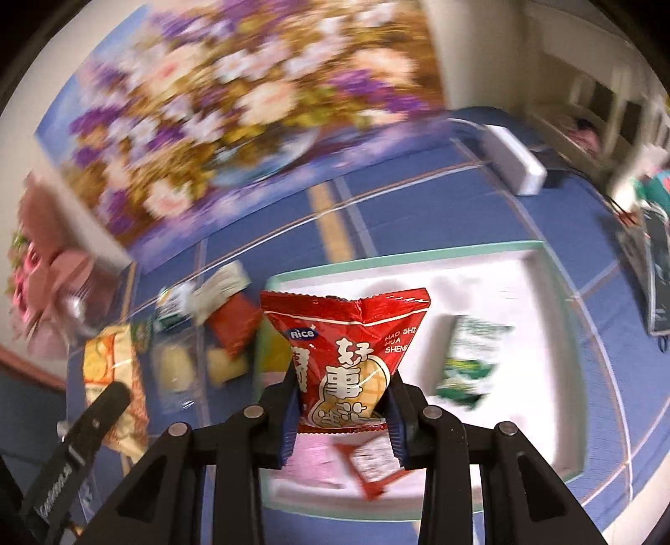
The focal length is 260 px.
- Please tell me the depth of the surface at column 124, row 294 as seen from the camera.
- approx. 0.403 metres
- Out of the surface at column 286, row 395 and the surface at column 506, row 104, which one is the farther away?
- the surface at column 506, row 104
- Give me the range from the camera to the surface at column 243, row 136.
- approx. 0.271 metres
- Does the surface at column 238, row 206 lie beyond 0.2 metres of the camera? Reply YES or NO.
- YES
